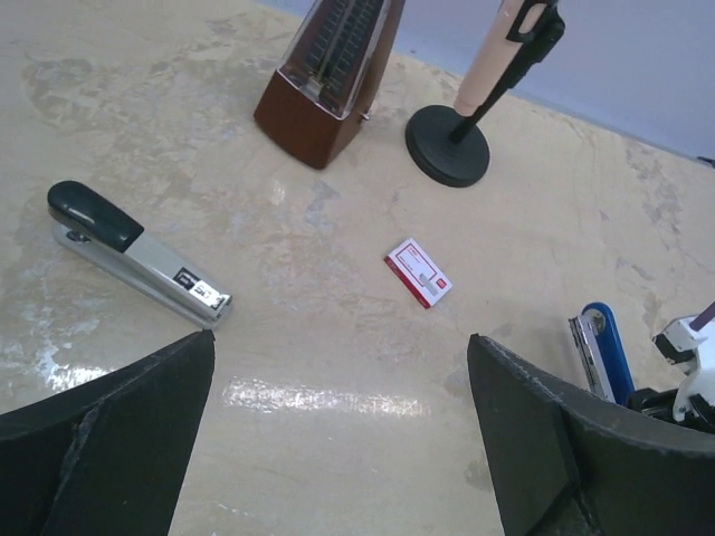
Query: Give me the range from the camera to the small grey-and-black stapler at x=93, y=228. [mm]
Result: 300 millimeters
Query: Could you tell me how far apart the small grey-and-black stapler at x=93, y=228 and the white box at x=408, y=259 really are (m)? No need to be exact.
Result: 0.28 meters
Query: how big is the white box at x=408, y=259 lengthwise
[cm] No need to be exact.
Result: 7 centimeters
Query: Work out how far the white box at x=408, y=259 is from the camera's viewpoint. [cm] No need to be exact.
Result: 45 centimeters
